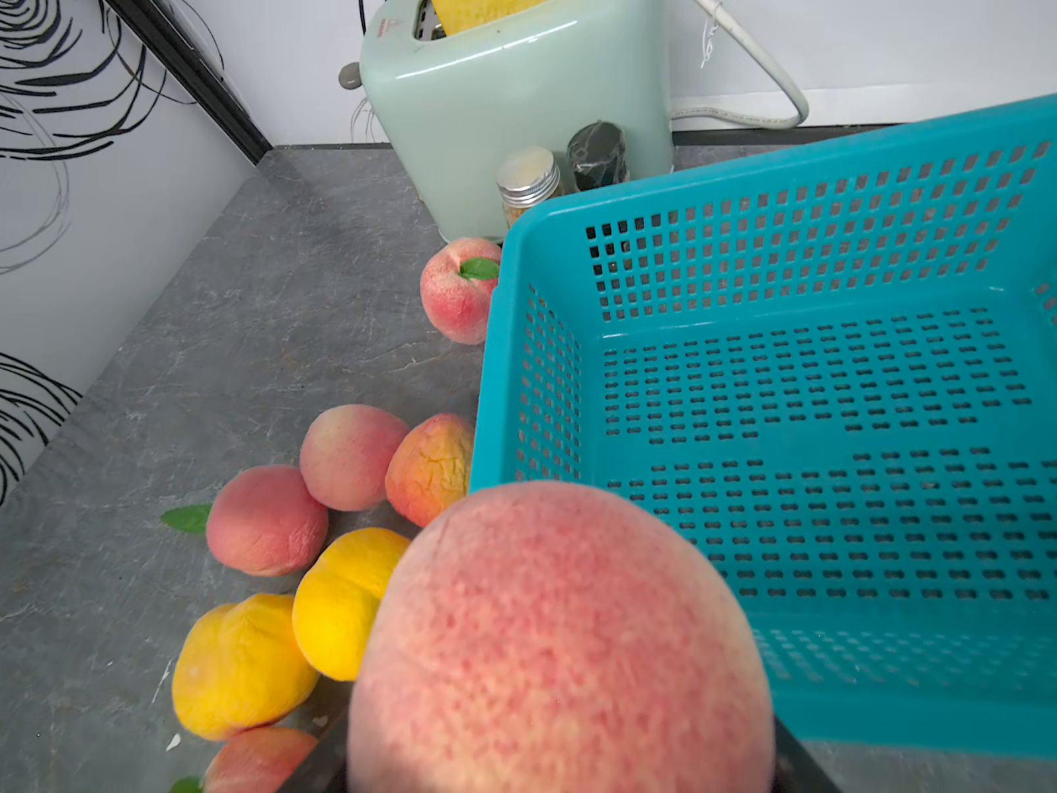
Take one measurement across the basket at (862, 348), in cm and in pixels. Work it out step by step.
Real size: about 26.7 cm
Opposite edges: (838, 139), (838, 740)
Apparent size = 740 - 139 = 601 px
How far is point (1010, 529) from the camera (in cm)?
23.8
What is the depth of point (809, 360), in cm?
30.6
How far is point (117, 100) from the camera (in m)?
0.545
